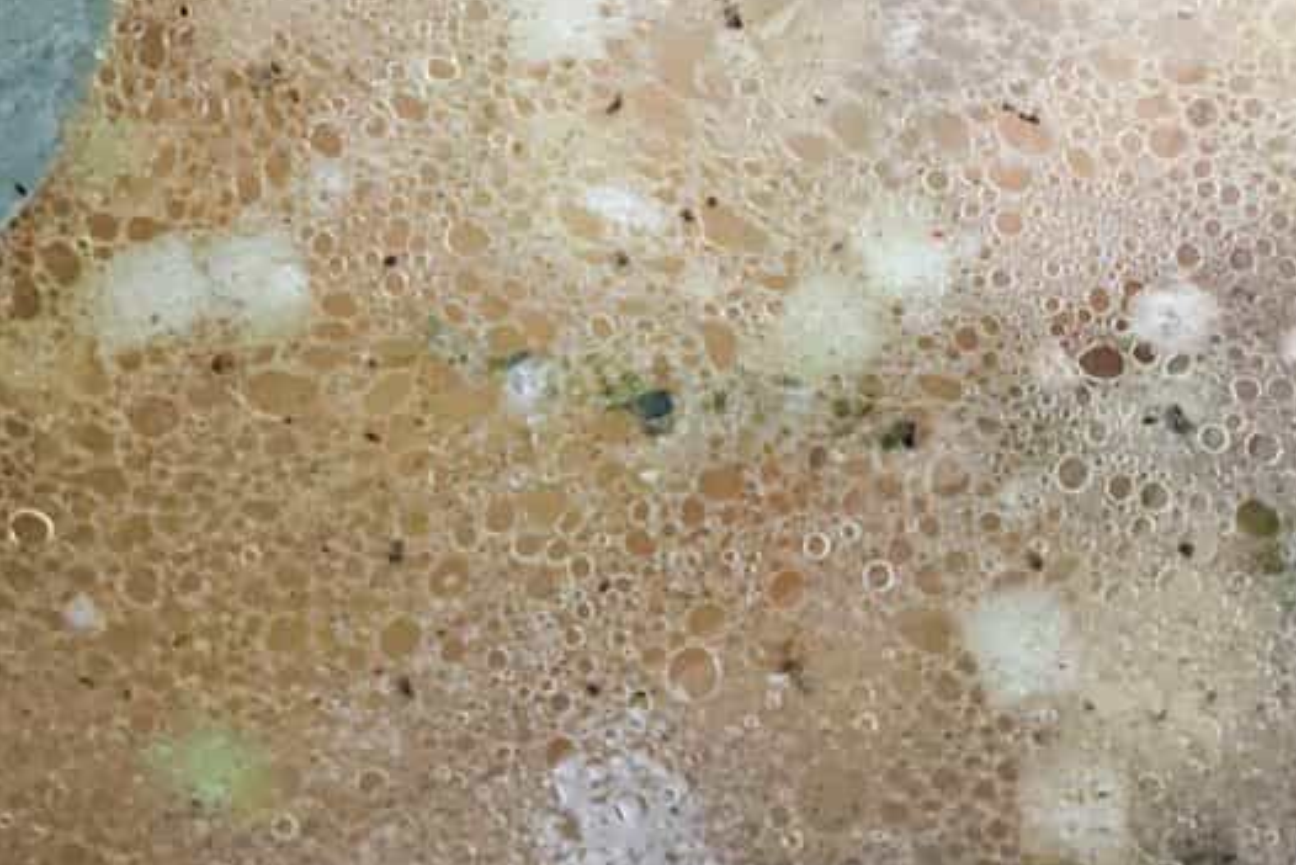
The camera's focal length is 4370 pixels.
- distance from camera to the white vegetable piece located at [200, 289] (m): 0.339
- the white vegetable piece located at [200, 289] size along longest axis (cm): 1.7
